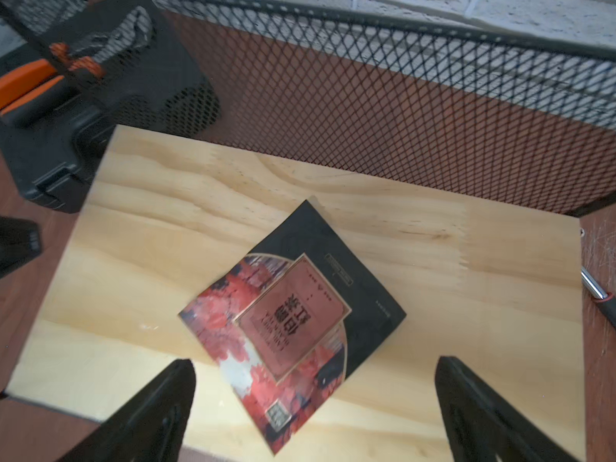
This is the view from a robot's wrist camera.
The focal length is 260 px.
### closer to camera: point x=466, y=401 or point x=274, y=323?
point x=466, y=401

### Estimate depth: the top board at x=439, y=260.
14.1cm

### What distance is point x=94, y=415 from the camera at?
13.4cm

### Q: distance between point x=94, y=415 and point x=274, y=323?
9.7cm

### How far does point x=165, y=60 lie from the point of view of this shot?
31.5cm

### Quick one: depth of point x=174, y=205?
15.6cm

